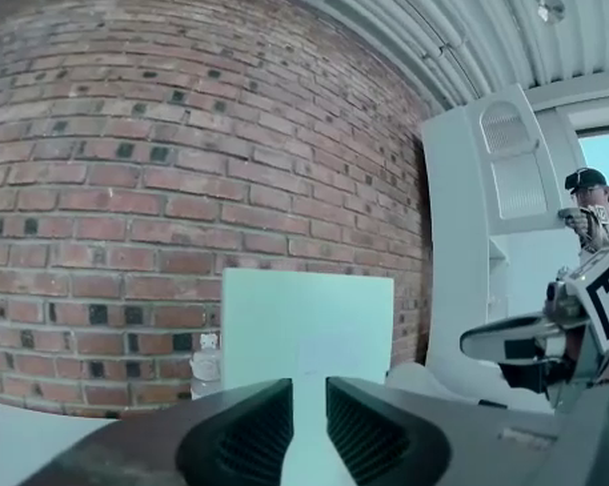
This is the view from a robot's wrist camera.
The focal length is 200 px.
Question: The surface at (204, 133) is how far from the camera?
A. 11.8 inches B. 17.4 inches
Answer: B

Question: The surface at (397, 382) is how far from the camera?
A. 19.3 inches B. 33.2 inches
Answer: A

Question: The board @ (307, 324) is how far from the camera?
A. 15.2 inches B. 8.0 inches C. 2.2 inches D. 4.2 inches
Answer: B

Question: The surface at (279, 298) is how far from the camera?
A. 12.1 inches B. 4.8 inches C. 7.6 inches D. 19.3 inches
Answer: C

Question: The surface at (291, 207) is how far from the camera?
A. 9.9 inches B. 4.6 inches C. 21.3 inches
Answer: C

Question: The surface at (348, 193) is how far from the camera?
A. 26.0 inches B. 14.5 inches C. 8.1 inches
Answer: A

